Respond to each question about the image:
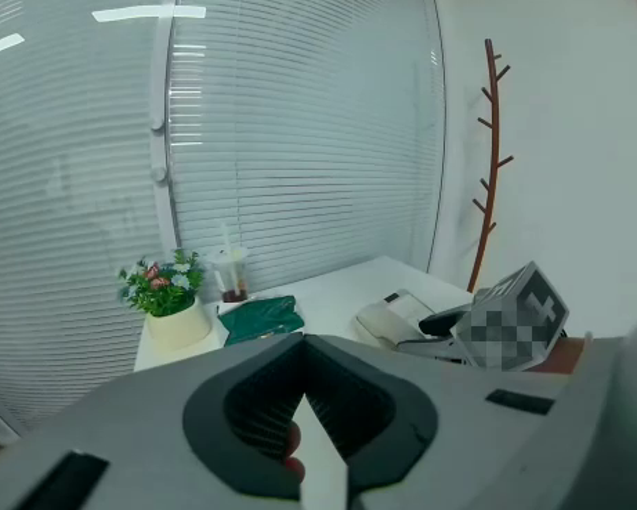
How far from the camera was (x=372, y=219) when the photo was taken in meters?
0.734

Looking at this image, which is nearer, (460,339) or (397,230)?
(460,339)

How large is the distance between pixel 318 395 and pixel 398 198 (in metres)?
0.806

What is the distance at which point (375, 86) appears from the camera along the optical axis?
548 mm

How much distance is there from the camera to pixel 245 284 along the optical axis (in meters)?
0.440

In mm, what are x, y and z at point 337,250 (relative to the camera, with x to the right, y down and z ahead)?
(65, -13, 694)

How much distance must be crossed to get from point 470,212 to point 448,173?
303mm

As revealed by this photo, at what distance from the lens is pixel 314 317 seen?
0.472 meters

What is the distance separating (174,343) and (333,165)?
59.4 centimetres

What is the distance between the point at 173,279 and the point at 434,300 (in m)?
0.603

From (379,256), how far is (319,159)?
0.456 m

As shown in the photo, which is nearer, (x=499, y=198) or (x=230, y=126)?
(x=230, y=126)

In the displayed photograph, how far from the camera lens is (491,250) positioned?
3.083 ft

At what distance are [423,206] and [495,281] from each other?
0.612 meters

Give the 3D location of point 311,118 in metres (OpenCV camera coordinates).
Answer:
(-0.016, -0.369, 0.490)

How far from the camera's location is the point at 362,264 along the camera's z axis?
728 mm

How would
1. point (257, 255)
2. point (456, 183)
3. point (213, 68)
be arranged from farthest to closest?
1. point (456, 183)
2. point (257, 255)
3. point (213, 68)

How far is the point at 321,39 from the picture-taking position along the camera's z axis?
40.6 cm

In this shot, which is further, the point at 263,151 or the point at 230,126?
the point at 263,151

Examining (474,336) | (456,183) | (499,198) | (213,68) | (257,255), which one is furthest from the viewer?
(456,183)

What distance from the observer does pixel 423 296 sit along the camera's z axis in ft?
1.775

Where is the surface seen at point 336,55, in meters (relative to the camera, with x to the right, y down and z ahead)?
(0.061, -0.577, 0.448)

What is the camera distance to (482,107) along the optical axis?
76.2 cm
